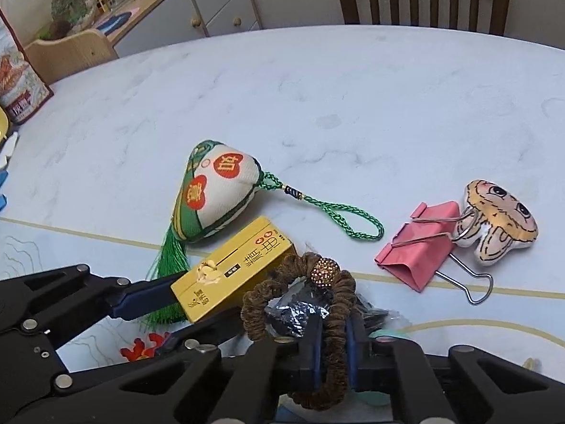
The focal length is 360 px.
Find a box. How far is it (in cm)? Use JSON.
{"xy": [242, 262], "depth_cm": 19.2}
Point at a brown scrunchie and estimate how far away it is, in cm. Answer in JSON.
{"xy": [295, 266], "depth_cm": 16.9}
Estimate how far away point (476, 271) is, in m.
0.20
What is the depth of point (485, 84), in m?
0.28
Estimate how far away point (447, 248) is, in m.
0.20
